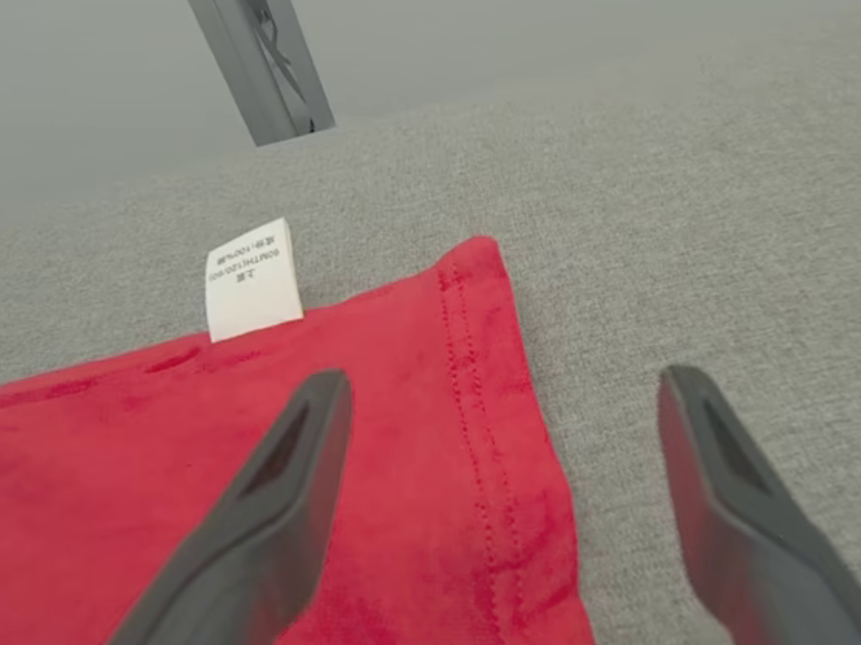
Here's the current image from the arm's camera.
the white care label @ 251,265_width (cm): 2.5
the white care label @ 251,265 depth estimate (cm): 21.0
